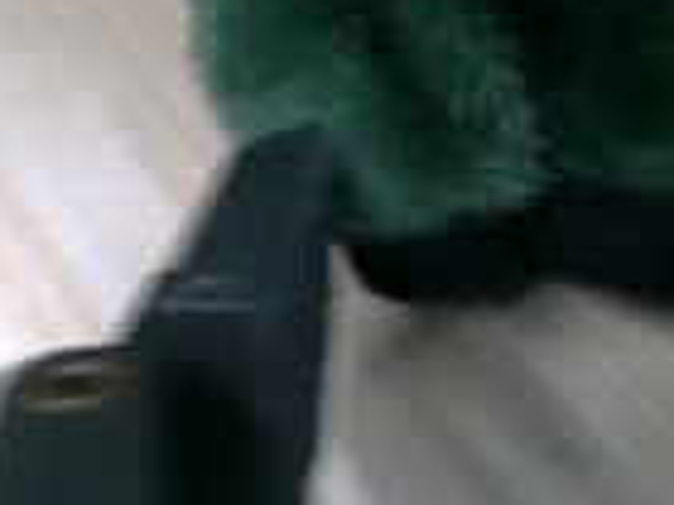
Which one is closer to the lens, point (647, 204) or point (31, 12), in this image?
point (647, 204)
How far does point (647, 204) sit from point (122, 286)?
around 6.0 centimeters
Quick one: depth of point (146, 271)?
around 12.4 centimeters
